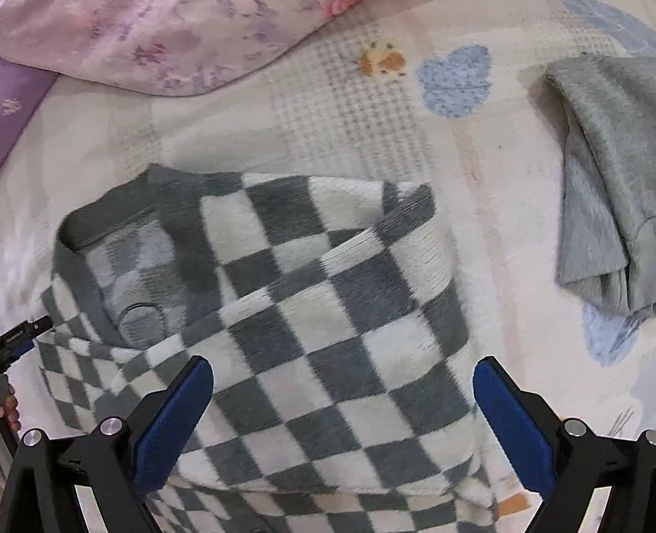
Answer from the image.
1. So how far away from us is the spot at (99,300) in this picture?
293 millimeters or so.
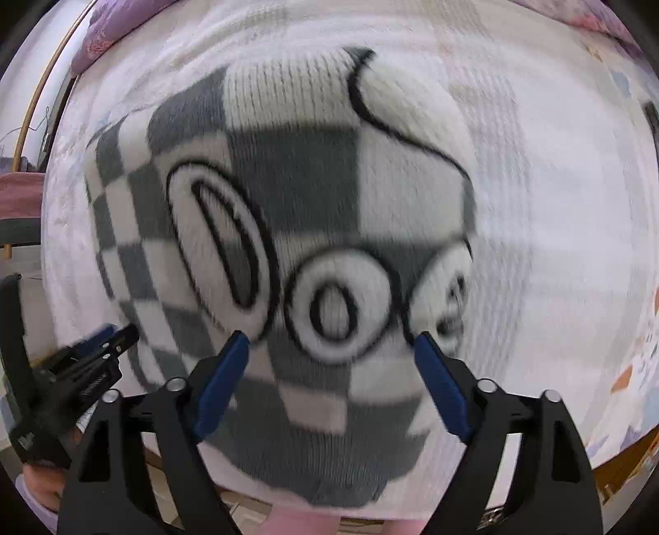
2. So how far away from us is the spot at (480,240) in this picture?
166 millimeters or so.
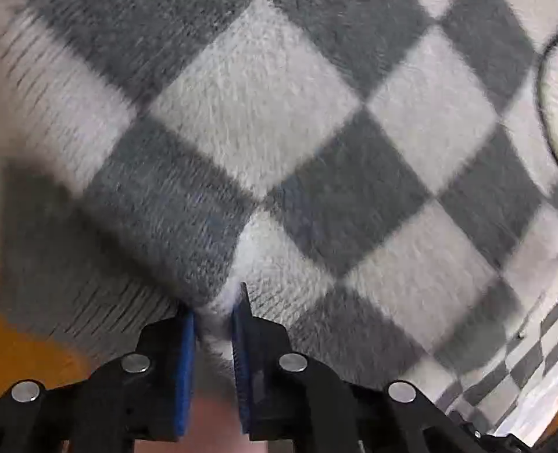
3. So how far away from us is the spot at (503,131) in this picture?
131 millimeters or so.
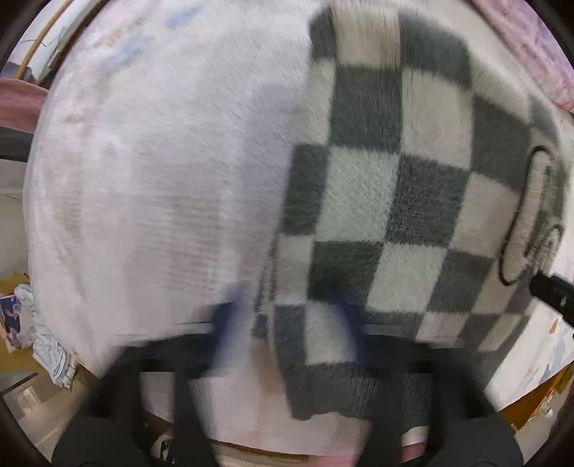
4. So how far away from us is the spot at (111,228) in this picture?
129 millimeters or so.
